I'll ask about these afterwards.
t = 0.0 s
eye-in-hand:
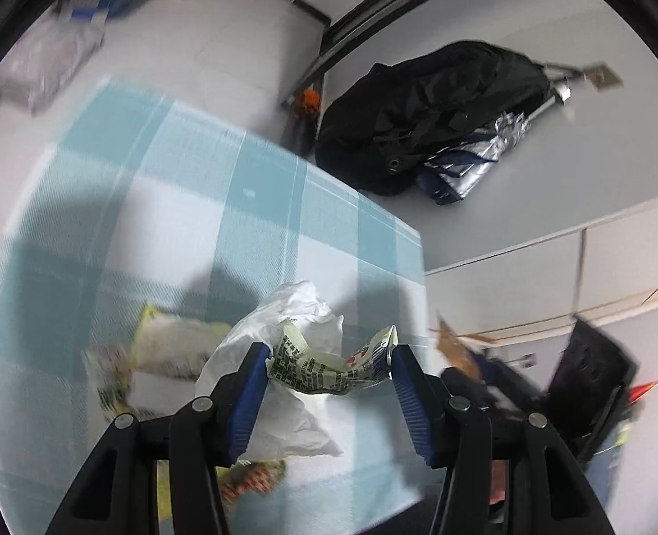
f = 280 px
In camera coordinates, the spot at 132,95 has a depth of 0.153 m.
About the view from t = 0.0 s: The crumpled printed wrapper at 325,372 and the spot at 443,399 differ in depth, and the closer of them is the spot at 443,399.
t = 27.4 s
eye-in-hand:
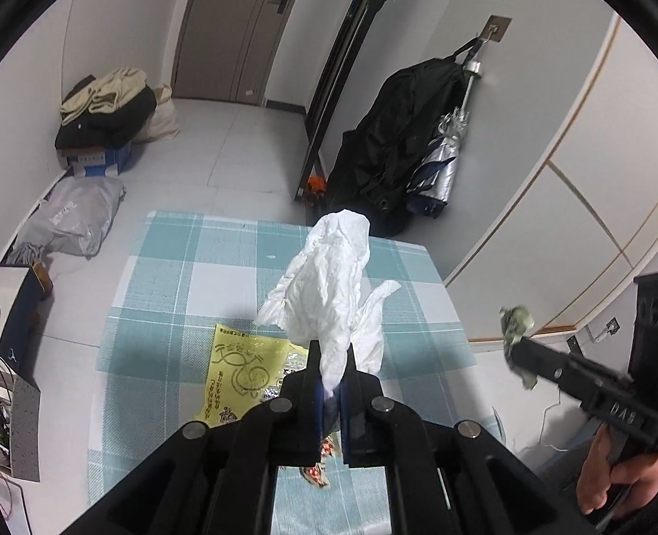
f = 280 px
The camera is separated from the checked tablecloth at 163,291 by 0.255 m.
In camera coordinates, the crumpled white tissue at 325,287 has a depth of 0.109 m.
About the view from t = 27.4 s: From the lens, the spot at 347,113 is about 1.084 m away.
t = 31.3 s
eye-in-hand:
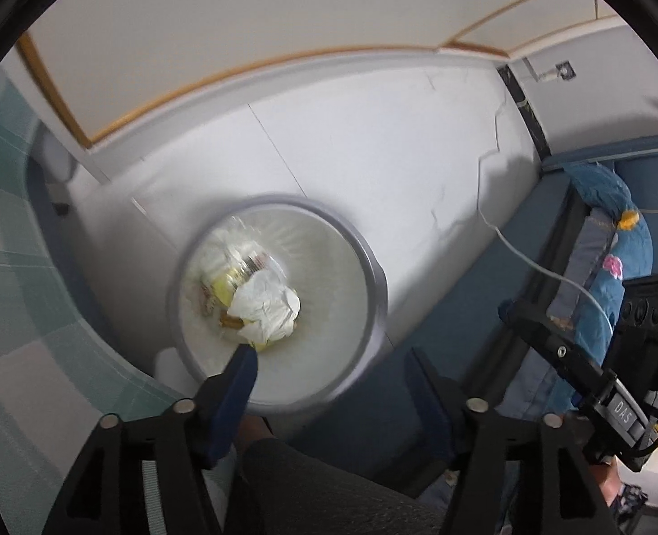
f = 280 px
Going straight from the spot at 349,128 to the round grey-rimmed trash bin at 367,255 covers 0.394 m.
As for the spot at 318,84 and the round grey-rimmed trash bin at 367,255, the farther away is the spot at 318,84.
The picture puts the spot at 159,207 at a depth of 0.397 m.
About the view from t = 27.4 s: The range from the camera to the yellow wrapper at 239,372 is 0.226 m.
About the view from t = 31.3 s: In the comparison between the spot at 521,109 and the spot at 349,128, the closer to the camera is the spot at 349,128.
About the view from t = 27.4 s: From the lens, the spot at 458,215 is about 0.477 m away.
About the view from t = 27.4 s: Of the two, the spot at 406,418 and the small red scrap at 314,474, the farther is the small red scrap at 314,474.
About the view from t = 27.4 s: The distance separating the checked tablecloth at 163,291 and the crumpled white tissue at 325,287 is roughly 0.227 m.
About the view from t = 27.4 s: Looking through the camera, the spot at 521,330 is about 0.149 m away.
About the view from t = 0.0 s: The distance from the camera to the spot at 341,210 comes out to 0.290 m.
